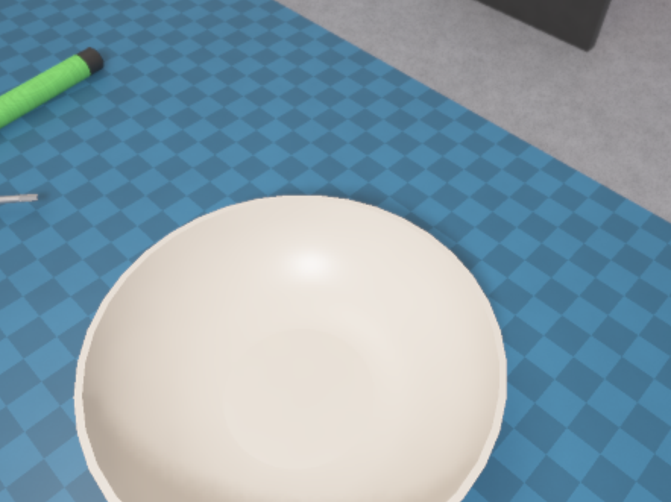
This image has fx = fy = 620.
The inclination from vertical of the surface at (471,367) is 33°.
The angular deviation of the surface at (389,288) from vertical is 49°.
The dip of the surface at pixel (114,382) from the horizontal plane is 59°.
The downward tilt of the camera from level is 51°.
